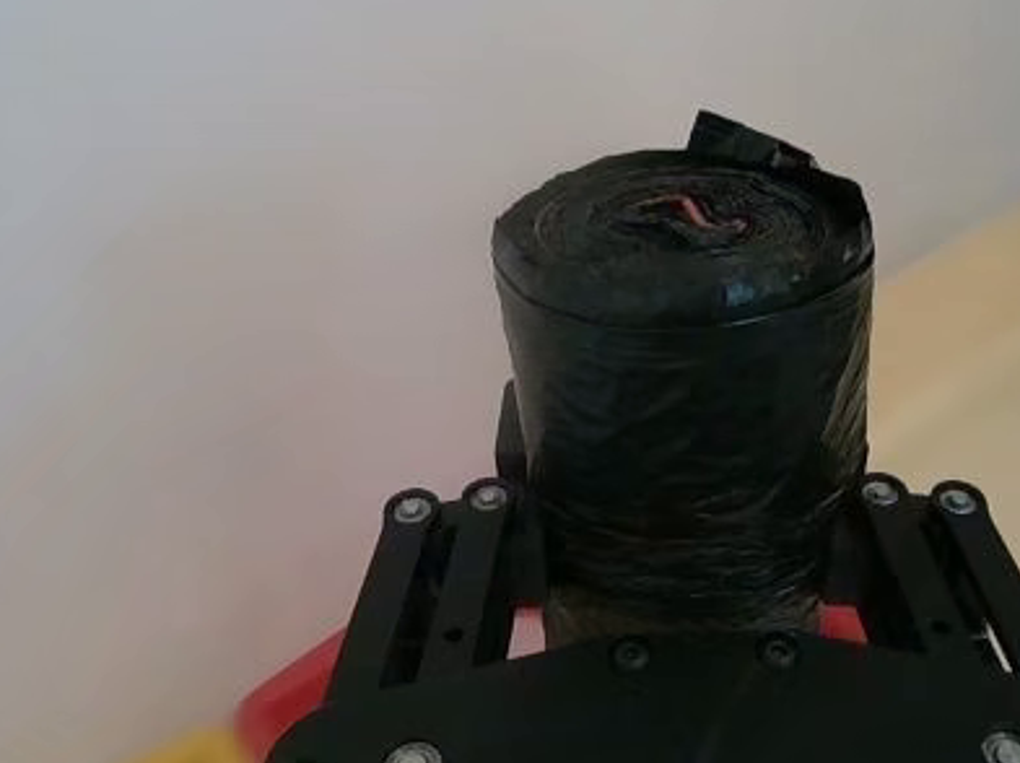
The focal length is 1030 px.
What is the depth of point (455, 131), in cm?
41.2
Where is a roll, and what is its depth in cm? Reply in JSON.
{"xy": [683, 354], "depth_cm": 13.4}
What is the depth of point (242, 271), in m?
0.372
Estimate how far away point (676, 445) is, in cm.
14.1
